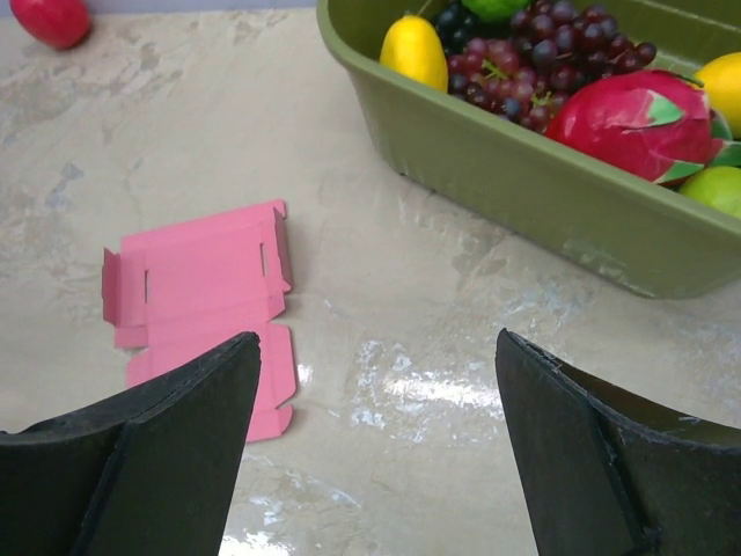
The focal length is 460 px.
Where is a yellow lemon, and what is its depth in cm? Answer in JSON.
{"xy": [412, 52], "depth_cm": 35.0}
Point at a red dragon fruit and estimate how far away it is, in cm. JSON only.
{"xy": [646, 122], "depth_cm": 31.4}
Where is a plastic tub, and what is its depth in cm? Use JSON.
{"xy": [646, 238], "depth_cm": 29.1}
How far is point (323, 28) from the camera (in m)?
0.31
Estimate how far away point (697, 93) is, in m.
0.32
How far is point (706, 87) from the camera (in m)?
0.36
